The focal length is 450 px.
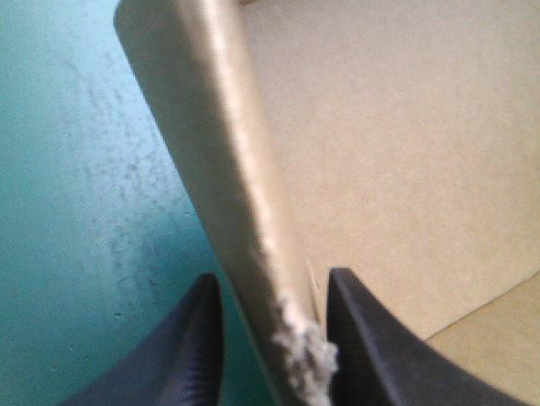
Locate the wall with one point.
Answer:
[227, 152]

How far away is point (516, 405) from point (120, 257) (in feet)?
0.854

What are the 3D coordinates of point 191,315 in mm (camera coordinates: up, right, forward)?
(-23, -16, 93)

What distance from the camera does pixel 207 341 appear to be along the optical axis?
97 mm

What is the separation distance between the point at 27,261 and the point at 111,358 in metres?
0.077

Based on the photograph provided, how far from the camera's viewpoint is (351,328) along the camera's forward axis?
9.2 centimetres

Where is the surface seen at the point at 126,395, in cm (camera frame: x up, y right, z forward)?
(-2.8, -2.1, 6.8)

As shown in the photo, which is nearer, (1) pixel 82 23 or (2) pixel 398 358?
(2) pixel 398 358

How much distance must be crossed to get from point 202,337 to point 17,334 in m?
0.222

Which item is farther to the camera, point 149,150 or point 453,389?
point 149,150

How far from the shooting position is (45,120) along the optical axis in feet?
0.991

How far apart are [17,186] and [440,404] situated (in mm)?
292

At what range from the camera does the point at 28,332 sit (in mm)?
267

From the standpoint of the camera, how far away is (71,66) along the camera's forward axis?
31.3 centimetres

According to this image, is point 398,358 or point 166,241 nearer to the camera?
point 398,358

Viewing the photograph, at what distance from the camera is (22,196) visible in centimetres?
28.7

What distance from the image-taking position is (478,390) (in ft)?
0.220

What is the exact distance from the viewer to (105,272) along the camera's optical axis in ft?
0.936
